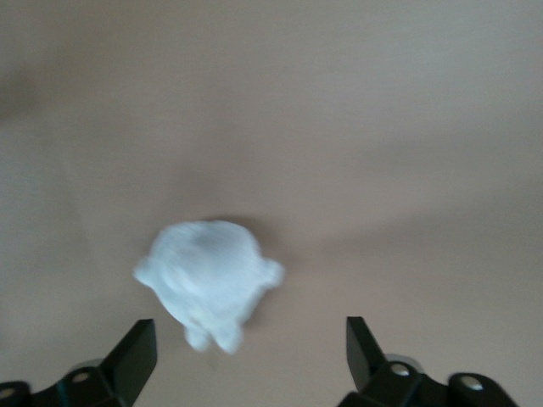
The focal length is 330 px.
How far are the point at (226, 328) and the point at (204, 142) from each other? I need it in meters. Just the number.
0.167
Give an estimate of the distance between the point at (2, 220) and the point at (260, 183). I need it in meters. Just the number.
0.240
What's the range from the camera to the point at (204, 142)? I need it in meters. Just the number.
0.285
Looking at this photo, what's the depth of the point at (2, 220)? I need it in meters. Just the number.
0.299
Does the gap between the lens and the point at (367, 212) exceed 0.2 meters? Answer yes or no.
yes
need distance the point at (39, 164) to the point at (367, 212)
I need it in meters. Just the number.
0.297
